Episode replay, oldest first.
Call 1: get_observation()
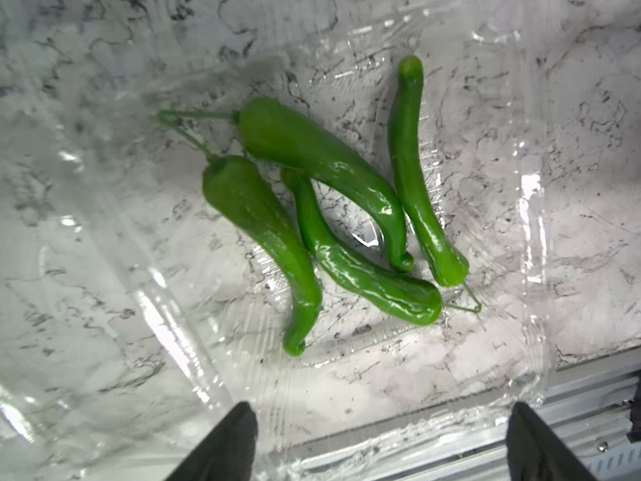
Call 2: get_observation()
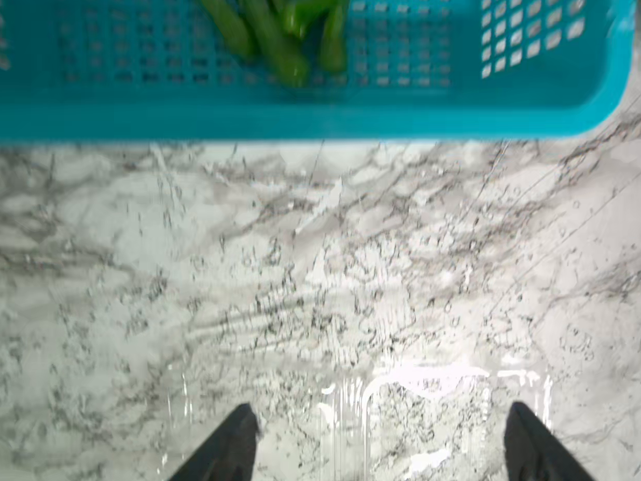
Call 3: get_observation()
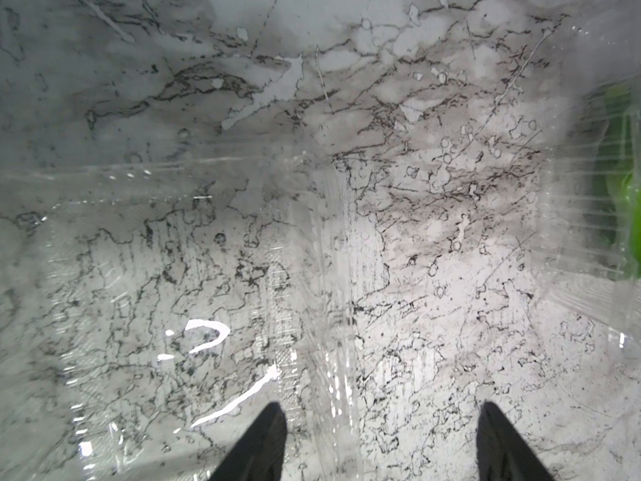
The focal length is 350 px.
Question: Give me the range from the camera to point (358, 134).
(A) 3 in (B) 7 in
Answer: (B) 7 in

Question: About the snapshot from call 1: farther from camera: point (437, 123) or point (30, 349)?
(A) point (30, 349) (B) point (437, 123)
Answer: (A) point (30, 349)

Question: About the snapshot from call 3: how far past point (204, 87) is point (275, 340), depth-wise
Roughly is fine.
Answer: 1 in

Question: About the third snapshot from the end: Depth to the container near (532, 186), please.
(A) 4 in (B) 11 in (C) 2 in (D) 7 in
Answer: (D) 7 in

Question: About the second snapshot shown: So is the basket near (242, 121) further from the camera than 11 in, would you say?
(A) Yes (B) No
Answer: (B) No

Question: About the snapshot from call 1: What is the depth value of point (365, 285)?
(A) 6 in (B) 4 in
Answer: (A) 6 in

